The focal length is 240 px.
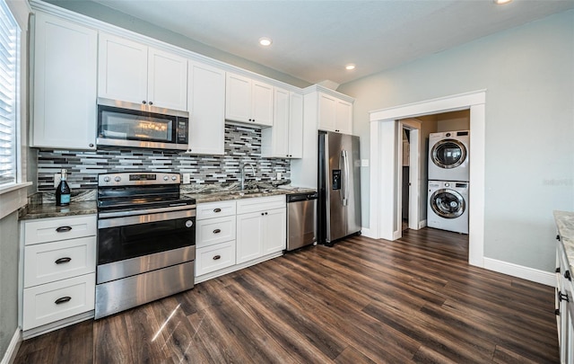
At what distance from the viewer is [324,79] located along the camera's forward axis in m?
4.20

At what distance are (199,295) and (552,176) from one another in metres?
3.69

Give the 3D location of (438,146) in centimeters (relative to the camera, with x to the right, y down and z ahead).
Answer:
(297, -70, 464)

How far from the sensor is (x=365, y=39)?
2893mm

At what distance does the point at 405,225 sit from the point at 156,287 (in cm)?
464

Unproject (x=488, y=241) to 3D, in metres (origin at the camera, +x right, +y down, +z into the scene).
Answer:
(2.40, 0.71, 2.82)

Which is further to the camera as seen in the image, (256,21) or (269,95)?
(269,95)

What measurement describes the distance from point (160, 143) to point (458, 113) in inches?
224

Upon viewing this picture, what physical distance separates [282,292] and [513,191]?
2.76 meters

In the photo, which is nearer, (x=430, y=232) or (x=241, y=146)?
(x=241, y=146)

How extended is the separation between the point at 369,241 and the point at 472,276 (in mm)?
1403

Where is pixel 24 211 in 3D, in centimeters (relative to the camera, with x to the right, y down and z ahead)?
(-179, 20, 161)

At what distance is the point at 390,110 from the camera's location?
12.1ft

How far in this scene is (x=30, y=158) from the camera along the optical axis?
73.1 inches

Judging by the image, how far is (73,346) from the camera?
155cm

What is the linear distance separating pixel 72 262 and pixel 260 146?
250 cm

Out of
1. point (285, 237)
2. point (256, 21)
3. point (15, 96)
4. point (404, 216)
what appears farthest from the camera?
point (404, 216)

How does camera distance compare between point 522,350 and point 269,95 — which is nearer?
point 522,350

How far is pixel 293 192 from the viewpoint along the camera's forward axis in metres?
3.25

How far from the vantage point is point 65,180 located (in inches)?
80.7

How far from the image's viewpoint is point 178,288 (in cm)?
219

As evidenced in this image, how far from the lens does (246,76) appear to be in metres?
3.08

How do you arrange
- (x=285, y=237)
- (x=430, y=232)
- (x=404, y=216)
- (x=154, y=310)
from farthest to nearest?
(x=404, y=216) → (x=430, y=232) → (x=285, y=237) → (x=154, y=310)
